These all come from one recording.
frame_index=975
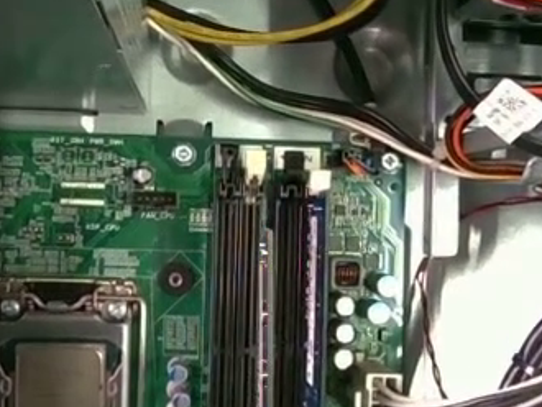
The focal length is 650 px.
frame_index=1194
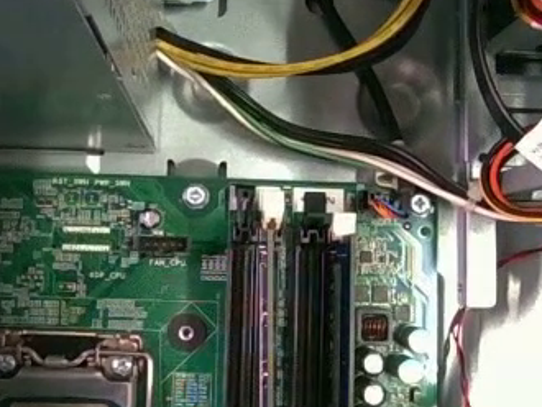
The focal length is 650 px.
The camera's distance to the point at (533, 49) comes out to 223mm.
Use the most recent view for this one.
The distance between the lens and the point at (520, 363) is 229mm.
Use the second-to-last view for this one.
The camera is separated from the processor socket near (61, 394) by 213mm.
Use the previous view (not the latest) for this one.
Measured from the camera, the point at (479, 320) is 250mm away.
